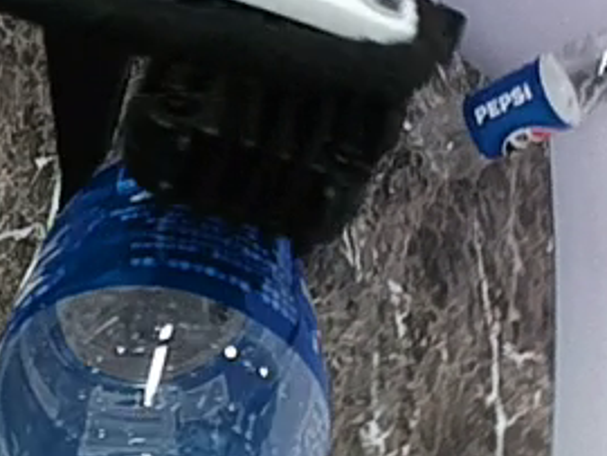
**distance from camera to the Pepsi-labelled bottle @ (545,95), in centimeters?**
55.5

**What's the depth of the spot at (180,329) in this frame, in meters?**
0.113

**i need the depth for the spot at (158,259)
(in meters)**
0.117

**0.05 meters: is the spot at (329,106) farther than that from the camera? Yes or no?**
yes

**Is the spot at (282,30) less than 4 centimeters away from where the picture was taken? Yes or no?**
no

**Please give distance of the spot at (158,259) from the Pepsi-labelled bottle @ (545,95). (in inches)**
19.4

